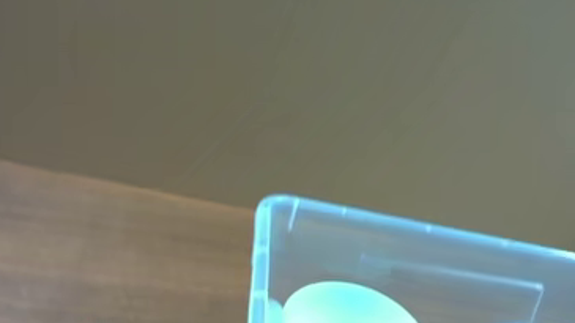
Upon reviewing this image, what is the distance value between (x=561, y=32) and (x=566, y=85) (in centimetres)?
7.1

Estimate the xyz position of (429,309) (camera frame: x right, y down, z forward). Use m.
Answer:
(0.134, 0.140, 0.466)

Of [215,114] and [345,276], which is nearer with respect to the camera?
[345,276]

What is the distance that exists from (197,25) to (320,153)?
207 millimetres

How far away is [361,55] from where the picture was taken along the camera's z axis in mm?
596

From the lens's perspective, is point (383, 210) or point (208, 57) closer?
point (208, 57)

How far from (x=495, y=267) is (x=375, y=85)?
26.2cm

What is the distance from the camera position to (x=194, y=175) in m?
0.661

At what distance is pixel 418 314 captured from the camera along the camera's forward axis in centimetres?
46.7

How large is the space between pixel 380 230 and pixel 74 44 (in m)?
0.392

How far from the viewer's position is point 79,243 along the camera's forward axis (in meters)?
0.539

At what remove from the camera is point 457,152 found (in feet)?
2.129

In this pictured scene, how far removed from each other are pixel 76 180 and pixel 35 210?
3.22 inches

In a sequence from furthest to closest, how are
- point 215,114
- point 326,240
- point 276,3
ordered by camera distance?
point 215,114 > point 276,3 > point 326,240

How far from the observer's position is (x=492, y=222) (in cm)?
69.6

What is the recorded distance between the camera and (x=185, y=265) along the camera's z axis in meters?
0.541

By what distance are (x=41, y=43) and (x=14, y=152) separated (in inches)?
5.43

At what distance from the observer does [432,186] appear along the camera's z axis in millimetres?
670

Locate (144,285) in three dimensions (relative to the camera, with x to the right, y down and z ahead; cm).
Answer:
(-13.1, 11.6, 49.8)

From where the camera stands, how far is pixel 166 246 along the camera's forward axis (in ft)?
1.847

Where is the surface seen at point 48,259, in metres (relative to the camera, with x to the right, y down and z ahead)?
(-0.218, 0.091, 0.507)

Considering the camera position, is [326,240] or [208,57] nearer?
[326,240]

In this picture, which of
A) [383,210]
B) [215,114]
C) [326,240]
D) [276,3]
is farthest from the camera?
[383,210]
